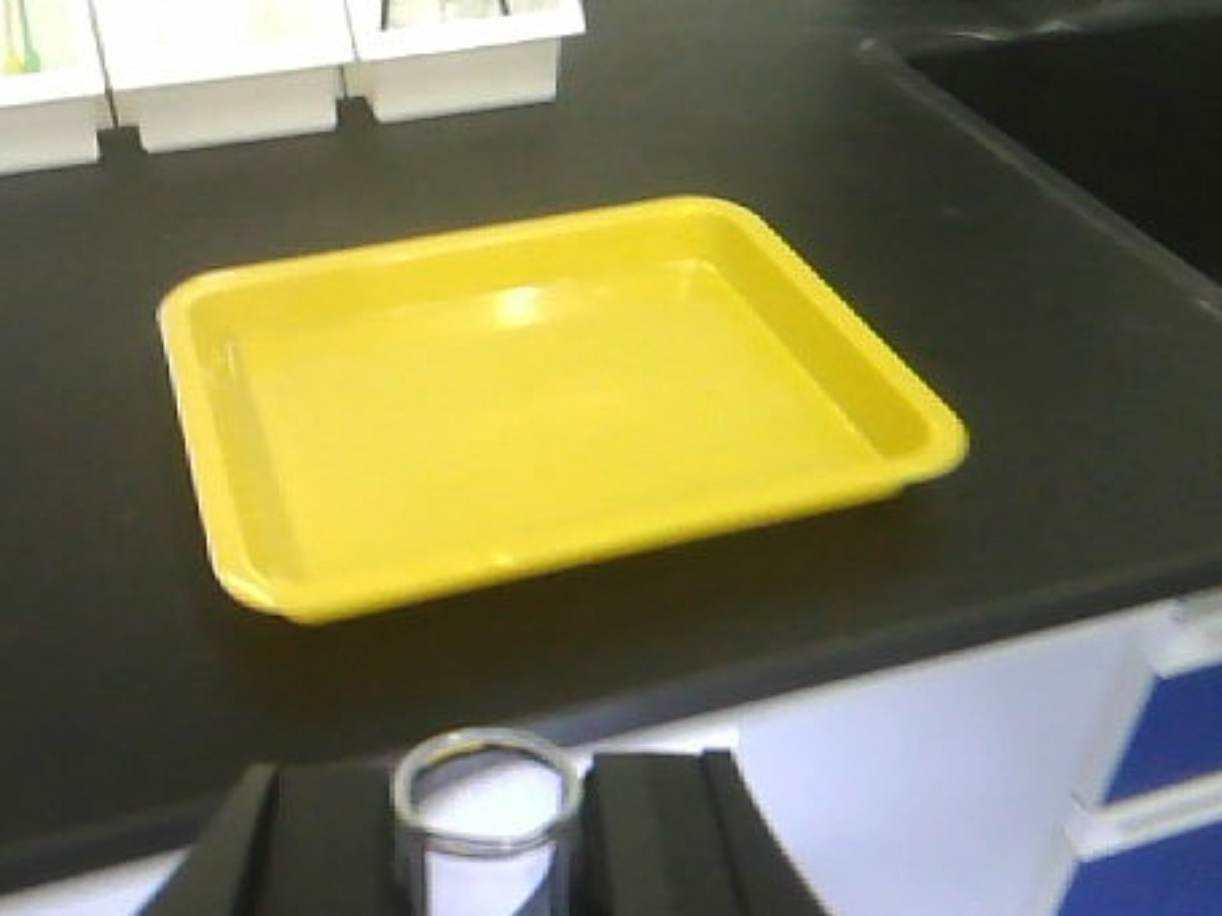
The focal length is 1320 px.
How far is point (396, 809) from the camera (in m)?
0.108
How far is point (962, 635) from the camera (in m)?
0.557
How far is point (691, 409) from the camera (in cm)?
66.2
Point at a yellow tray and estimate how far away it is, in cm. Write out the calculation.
Pixel: (439, 415)
Edges: (193, 463), (856, 316)
Size in the image = √((856 - 193)² + (463 - 316)²) = 679 px
Physical size ≈ 33.2 cm
Distance from the camera = focal length · physical size / size in the image = 1320 · 33.2 / 679 = 64.5 cm
